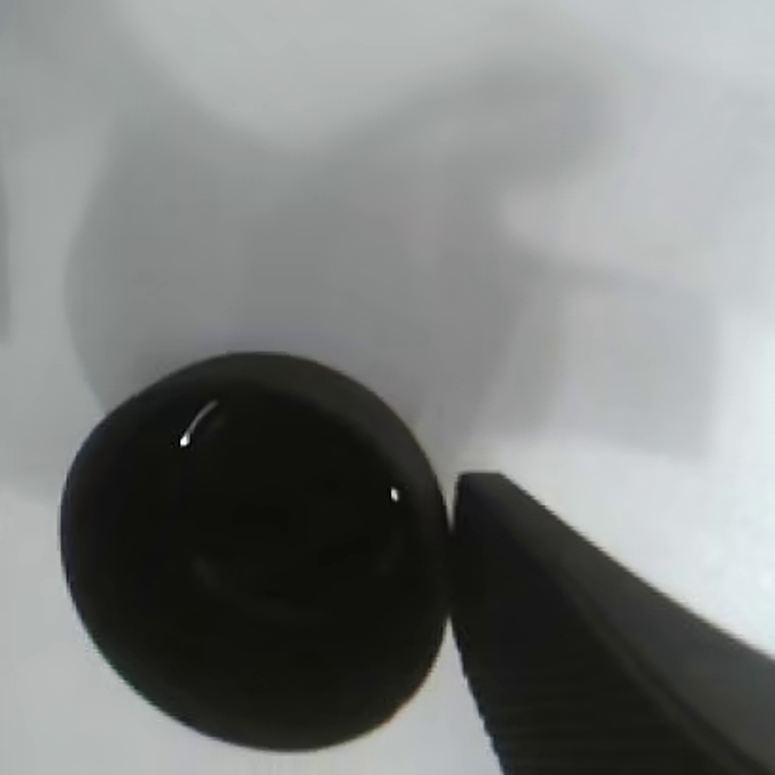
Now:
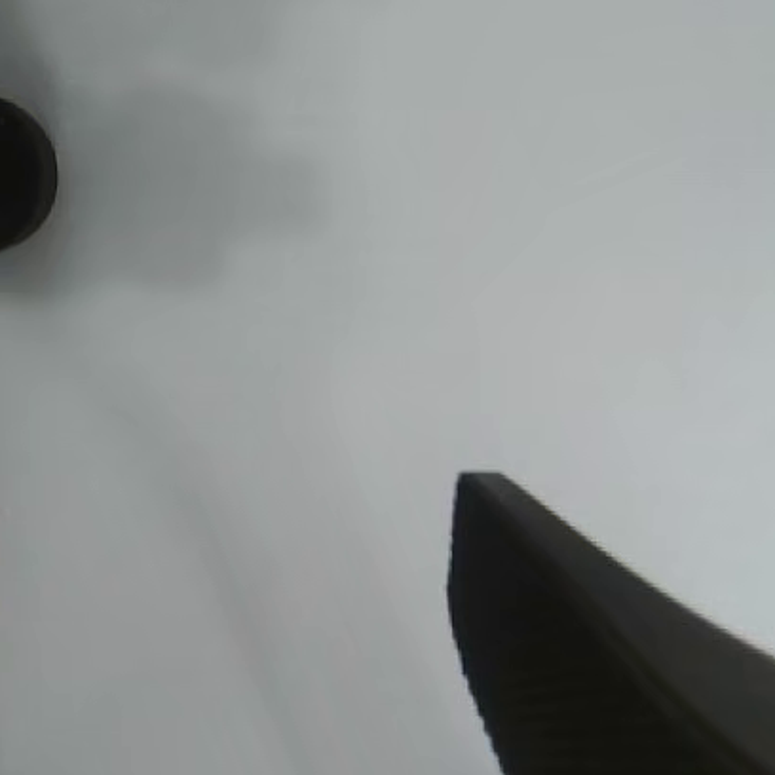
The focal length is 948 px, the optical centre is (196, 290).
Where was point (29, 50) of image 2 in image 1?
[414, 299]
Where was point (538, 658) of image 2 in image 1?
on the gripper
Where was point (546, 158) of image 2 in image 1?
out of view
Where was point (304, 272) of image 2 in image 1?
out of view
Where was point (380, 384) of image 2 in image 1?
out of view
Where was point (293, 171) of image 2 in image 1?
out of view
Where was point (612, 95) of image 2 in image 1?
out of view
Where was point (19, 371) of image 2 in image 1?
out of view
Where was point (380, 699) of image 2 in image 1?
out of view
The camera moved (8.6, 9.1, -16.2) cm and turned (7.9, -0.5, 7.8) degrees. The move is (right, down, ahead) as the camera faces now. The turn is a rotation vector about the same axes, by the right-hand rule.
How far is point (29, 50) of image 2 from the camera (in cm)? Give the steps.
Same point in image 1: (414, 299)
Lens distortion: small
Without the rotation = (414, 299) rotated by (-7.9, 0.5, -7.8) degrees = (433, 400)
Shift in x = 433 − 29 = 404 px
Pixels from centre = 433 − 196 = 237 px
Depth = (focal length × move right − pixels from centre × move ahead) ÷ shift = (948 × 8.6 − 237 × (-16.2)) ÷ 404 = (8152.8 − (-3839.4)) ÷ 404 = 11992.2 ÷ 404 = 29.7 cm
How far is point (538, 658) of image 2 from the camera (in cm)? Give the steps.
Same point in image 1: it moves with the camera, so can't triangulate
Depth by eye ≈ 9.4 cm
